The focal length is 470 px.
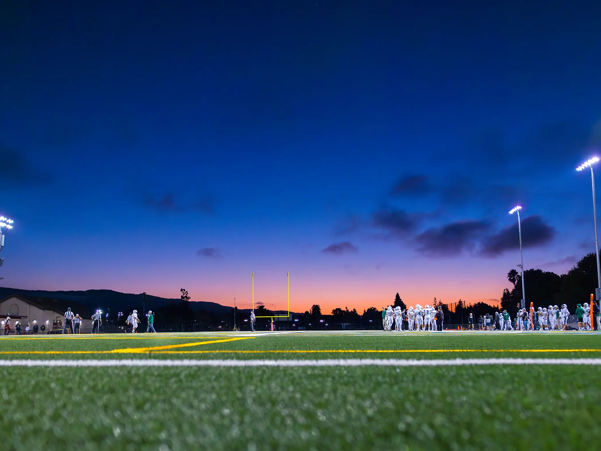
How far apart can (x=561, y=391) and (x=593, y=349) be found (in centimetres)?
366

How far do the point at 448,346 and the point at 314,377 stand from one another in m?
4.00

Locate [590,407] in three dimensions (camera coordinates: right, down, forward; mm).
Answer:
(1065, 668, 1721)

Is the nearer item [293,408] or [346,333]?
[293,408]

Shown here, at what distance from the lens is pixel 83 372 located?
3118 mm

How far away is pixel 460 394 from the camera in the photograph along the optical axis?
6.58 feet

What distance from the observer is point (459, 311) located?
1846 inches

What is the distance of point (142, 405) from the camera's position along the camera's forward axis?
1883mm

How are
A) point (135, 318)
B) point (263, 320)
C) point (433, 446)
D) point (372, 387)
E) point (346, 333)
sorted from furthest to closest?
point (263, 320) → point (135, 318) → point (346, 333) → point (372, 387) → point (433, 446)

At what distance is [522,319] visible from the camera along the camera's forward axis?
3099 centimetres

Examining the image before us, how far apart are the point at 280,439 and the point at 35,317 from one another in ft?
272

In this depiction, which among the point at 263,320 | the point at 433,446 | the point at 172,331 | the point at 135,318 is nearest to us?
the point at 433,446

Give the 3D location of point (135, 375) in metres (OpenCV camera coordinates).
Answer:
(-1.02, 0.92, 2.90)

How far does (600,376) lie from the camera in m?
2.61

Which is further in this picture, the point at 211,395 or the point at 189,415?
the point at 211,395

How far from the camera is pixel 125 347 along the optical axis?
6462 millimetres

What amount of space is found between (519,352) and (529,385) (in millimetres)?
2680

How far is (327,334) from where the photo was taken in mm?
13853

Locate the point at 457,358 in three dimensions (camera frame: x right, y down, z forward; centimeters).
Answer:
(129, 109, 384)

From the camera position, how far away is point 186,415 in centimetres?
166

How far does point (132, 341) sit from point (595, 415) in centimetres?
858

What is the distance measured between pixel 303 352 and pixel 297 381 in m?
2.43

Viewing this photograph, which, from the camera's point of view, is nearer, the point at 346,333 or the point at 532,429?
the point at 532,429
